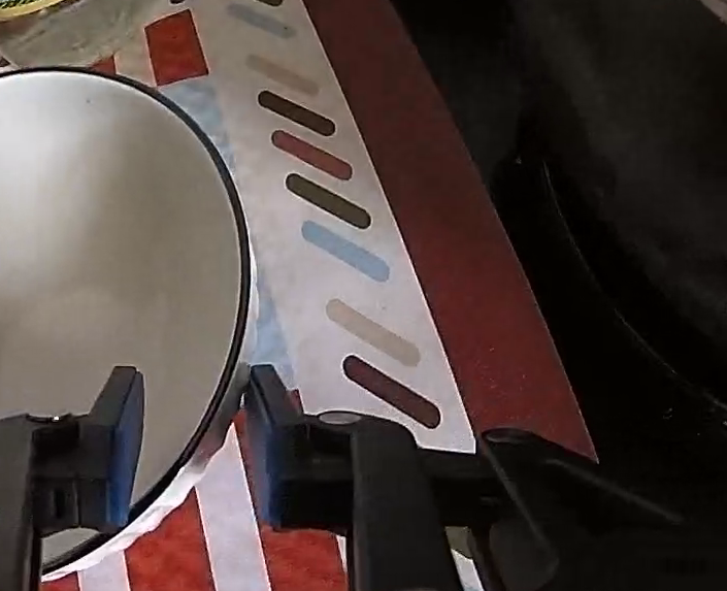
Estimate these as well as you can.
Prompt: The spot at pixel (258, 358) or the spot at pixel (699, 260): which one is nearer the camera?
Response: the spot at pixel (699, 260)

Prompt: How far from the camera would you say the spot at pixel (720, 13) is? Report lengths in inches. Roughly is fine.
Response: approx. 4 inches

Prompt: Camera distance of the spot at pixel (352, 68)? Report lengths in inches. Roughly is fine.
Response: approx. 9 inches

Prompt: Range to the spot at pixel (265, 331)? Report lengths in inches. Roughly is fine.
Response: approx. 8 inches

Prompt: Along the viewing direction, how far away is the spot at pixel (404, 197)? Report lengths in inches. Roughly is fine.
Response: approx. 8 inches

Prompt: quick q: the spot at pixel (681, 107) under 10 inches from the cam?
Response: yes

